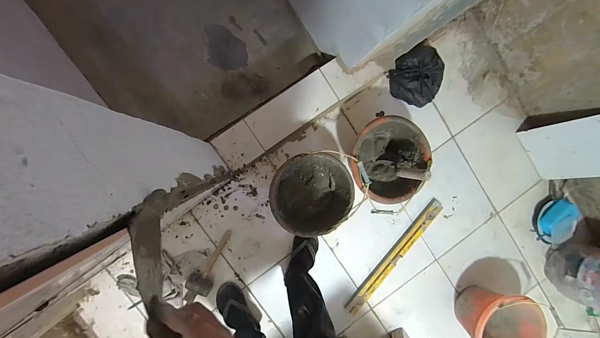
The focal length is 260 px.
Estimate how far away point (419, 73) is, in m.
0.976
